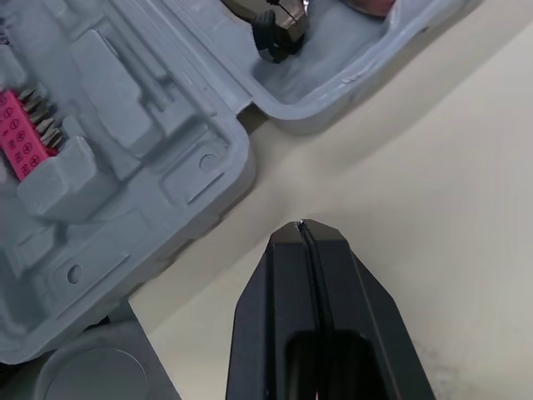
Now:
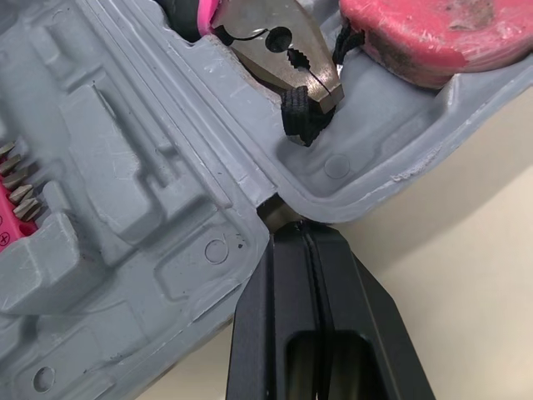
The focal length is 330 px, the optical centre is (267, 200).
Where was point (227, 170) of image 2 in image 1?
[212, 88]
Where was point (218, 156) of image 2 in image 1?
[205, 78]
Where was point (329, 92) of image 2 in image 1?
[295, 20]
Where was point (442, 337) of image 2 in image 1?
[391, 214]
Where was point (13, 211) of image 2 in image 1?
[40, 139]
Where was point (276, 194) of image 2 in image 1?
[251, 103]
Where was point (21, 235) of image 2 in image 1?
[48, 156]
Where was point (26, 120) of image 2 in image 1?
[42, 68]
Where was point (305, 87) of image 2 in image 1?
[270, 11]
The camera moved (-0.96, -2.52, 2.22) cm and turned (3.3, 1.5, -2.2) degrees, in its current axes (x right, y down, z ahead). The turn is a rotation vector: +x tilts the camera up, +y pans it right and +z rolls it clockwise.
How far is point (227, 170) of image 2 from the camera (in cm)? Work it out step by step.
Same point in image 1: (212, 88)
Lens distortion: small
Corrected for the turn = (212, 88) rotated by (-3.3, -1.5, 2.2) degrees = (208, 106)
Parallax in y = 106 - 170 = -64 px
Pixels from centre = 106 - 200 = -94 px
Depth = (focal length * move down - pixels from centre * move ahead) / parallax = (330 * (-2.52) - (-94) * 2.22) / (-64) = (-831.6 - (-208.68)) / (-64) = -622.92 / (-64) = 9.7 cm
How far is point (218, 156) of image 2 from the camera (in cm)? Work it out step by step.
Same point in image 1: (205, 78)
Lens distortion: small
Corrected for the turn = (205, 78) rotated by (-3.3, -1.5, 2.2) degrees = (202, 96)
Parallax in y = 96 - 156 = -60 px
Pixels from centre = 96 - 200 = -104 px
Depth = (focal length * move down - pixels from centre * move ahead) / parallax = (330 * (-2.52) - (-104) * 2.22) / (-60) = (-831.6 - (-230.88)) / (-60) = -600.72 / (-60) = 10.0 cm
